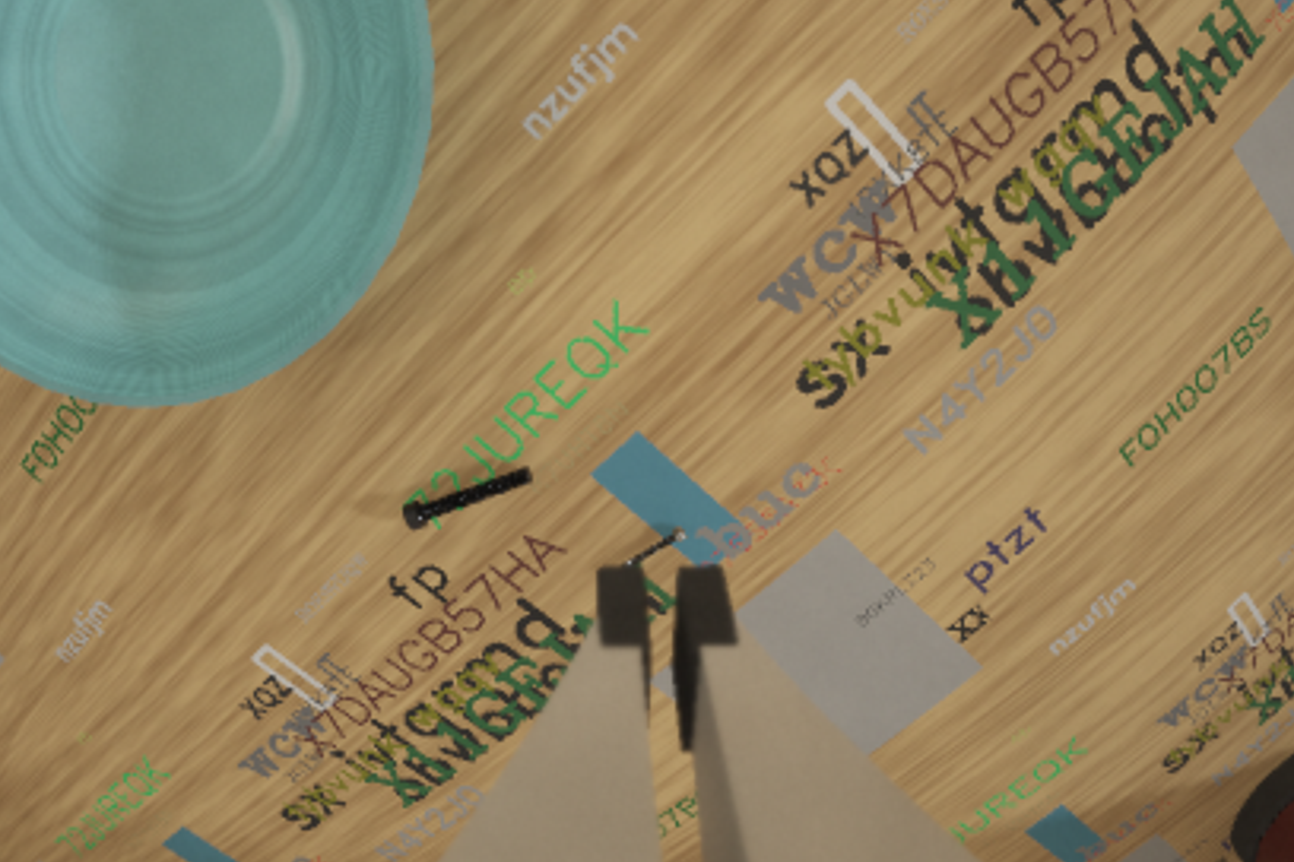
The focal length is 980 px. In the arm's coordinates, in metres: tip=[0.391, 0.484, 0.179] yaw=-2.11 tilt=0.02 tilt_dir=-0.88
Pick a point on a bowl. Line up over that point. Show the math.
Bowl: at (141, 77)
Spot straight below the gripper: (614, 272)
Offset right in the picture ≈ -0.140 m
Offset up in the picture ≈ 0.063 m
Picture right, in the arm's axes = (cos(yaw), sin(yaw)) = (cos(-2.11), sin(-2.11)) = (-0.513, -0.858)
Picture up, in the arm's axes = (-sin(yaw), cos(yaw)) = (0.858, -0.513)
Move = offset right × picture right + offset up × picture up = -0.140 × (-0.513, -0.858) + 0.063 × (0.858, -0.513) = (0.126, 0.088) m
New position = tip + move = (0.391, 0.484) + (0.126, 0.088) = (0.517, 0.572) m
Length of the move = √(0.126² + 0.088²) = 0.154 m
Lined up before moving (within 0.02 m)? 0.154 ≥ 0.02, so no
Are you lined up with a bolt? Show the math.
Bolt: at (464, 499)
Spot straight below the gripper: (614, 272)
Offset right in the picture ≈ -0.047 m
Offset up in the picture ≈ -0.072 m
Picture right, in the arm's axes = (cos(yaw), sin(yaw)) = (cos(-2.11), sin(-2.11)) = (-0.513, -0.858)
Picture up, in the arm's axes = (-sin(yaw), cos(yaw)) = (0.858, -0.513)
Move = offset right × picture right + offset up × picture up = -0.047 × (-0.513, -0.858) + (-0.072) × (0.858, -0.513) = (-0.038, 0.077) m
New position = tip + move = (0.391, 0.484) + (-0.038, 0.077) = (0.353, 0.561) m
Length of the move = √((-0.038)² + 0.077²) = 0.086 m
Lined up (within 0.02 m)? 0.086 ≥ 0.02, so no
